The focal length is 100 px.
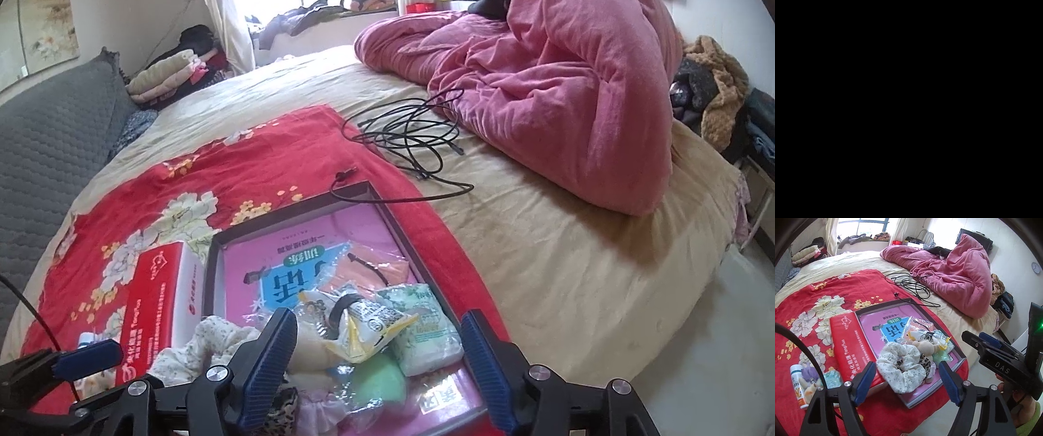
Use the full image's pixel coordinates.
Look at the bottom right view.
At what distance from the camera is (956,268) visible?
472 millimetres

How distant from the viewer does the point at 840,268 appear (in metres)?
0.571

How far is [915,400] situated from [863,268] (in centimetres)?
83.5

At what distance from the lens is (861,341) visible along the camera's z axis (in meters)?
0.178

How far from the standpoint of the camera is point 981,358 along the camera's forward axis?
3.91 inches

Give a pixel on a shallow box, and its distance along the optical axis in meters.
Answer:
(909,300), 0.398 meters

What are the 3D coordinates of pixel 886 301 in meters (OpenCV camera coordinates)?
(-0.089, -0.139, 0.398)

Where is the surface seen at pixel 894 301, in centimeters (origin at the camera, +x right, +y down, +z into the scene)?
(-5.1, -12.2, 35.8)

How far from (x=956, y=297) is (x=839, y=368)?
0.539 metres

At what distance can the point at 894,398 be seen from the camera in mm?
196

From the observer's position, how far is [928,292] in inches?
21.61

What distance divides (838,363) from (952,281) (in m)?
0.594

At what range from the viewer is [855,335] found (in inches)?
7.15

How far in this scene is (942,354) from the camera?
0.251 m

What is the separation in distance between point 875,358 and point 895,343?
0.047 m

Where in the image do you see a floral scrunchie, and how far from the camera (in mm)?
(902, 365), 179 mm

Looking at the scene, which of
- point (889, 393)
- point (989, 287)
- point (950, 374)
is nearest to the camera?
point (950, 374)

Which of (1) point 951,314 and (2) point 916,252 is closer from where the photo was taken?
(1) point 951,314

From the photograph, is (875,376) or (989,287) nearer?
(875,376)

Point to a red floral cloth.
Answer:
(817, 298)
